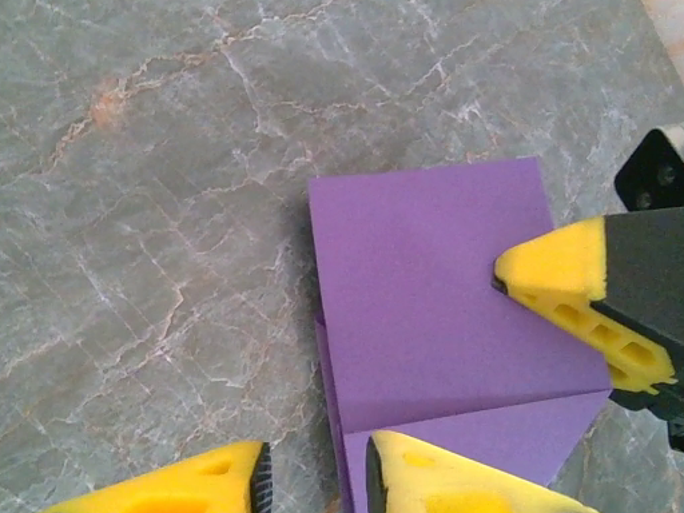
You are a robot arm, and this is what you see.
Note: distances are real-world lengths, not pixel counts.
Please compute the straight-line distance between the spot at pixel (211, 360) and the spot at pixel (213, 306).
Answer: 1.9 centimetres
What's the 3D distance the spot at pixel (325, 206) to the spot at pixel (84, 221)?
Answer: 8.7 centimetres
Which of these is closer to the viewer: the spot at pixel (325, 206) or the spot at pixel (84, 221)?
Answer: the spot at pixel (84, 221)
